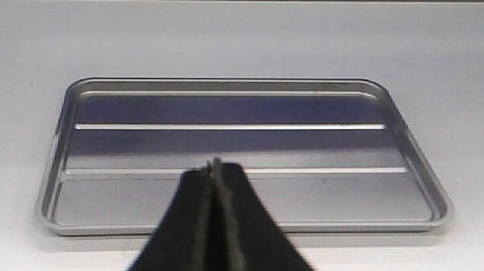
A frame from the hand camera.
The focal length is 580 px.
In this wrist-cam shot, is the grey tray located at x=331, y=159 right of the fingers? Yep
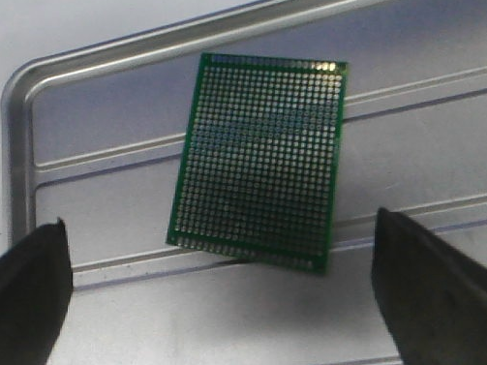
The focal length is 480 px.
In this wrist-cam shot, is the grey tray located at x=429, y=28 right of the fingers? Yep
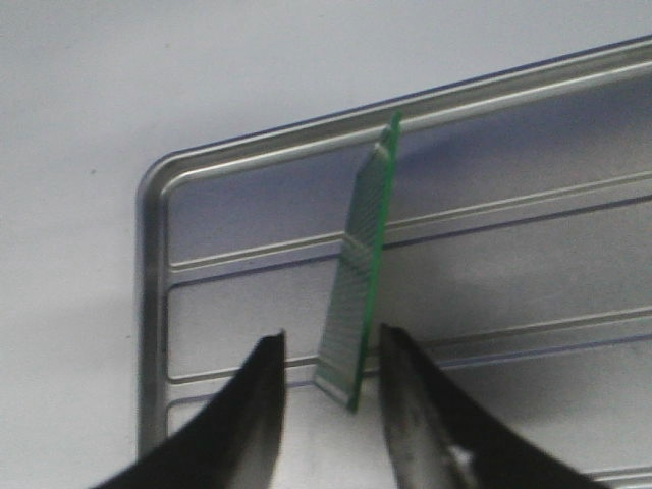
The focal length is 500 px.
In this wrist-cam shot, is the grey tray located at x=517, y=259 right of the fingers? Yep
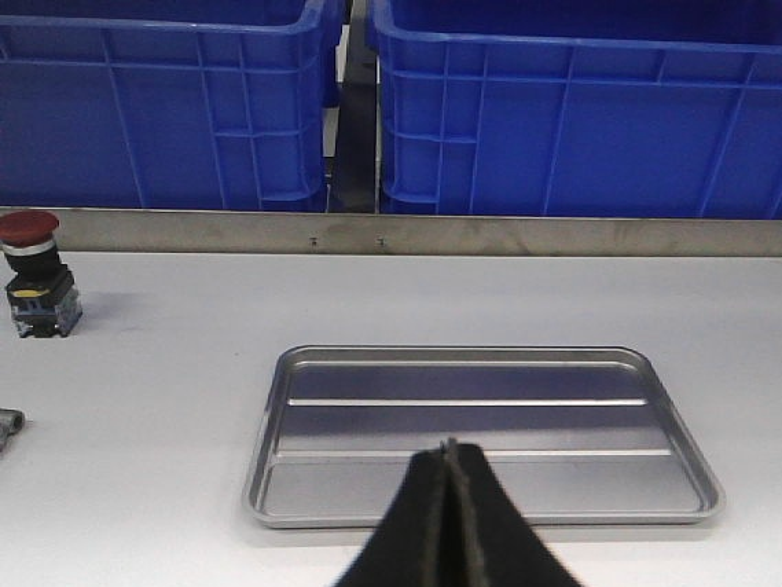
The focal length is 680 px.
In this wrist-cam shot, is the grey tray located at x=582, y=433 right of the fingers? Yep
